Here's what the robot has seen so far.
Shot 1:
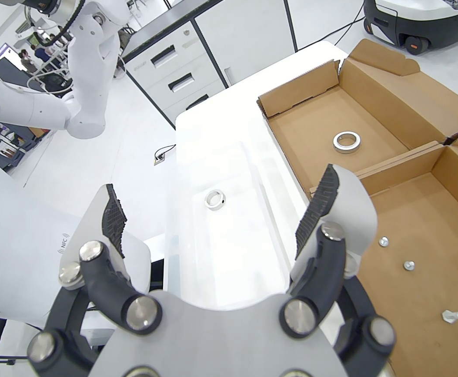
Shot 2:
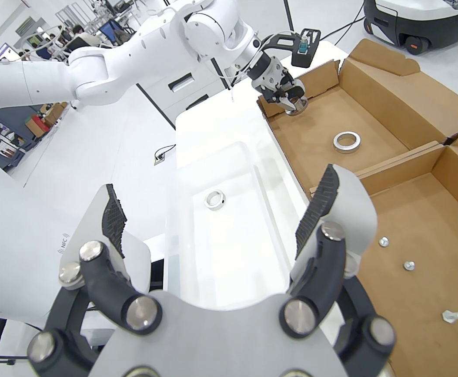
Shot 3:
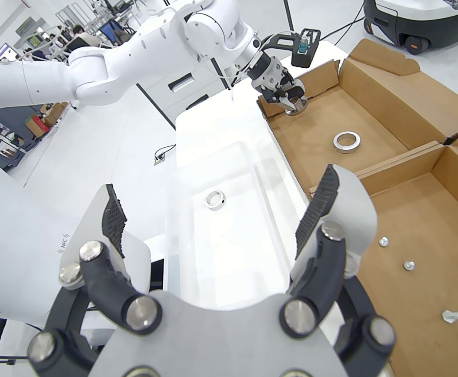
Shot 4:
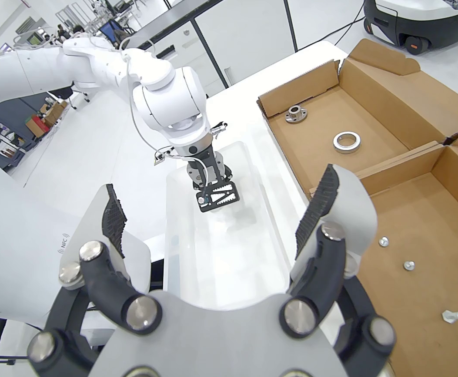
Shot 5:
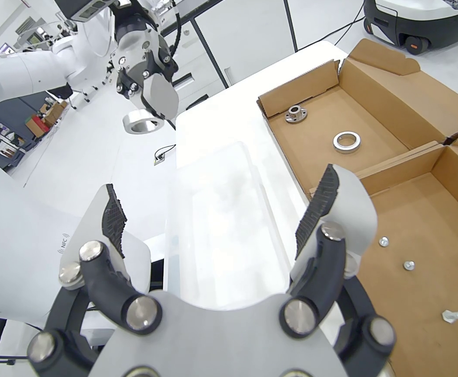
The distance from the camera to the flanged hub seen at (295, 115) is 51.8 cm.
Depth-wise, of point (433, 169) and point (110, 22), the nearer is point (110, 22).
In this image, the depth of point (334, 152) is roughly 43.7 cm.
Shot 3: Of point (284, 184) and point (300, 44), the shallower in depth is point (300, 44).
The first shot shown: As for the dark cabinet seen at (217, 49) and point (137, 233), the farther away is point (137, 233).
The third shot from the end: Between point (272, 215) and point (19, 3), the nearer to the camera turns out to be point (272, 215).
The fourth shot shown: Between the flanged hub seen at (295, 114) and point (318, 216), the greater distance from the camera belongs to the flanged hub seen at (295, 114).
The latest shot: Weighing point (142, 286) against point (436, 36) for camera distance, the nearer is point (142, 286).
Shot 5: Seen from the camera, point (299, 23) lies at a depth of 213.8 cm.
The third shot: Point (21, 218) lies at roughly 33.0 cm from the camera.
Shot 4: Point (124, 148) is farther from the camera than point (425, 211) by 200.1 cm.
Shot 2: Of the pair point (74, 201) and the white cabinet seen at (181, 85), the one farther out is point (74, 201).
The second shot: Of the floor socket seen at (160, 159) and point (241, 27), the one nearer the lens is point (241, 27).
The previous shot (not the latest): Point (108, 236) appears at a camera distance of 8.7 cm.
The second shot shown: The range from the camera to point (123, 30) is 368.5 cm.
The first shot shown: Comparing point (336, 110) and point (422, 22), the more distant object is point (422, 22).
